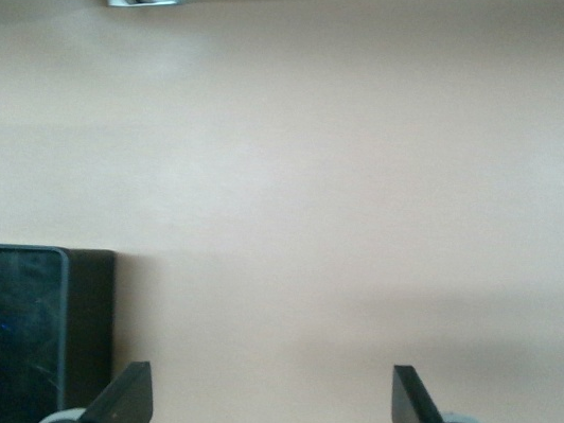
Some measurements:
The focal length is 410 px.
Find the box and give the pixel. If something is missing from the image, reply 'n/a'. (24, 330)
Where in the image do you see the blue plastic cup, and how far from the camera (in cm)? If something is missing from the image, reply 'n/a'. n/a
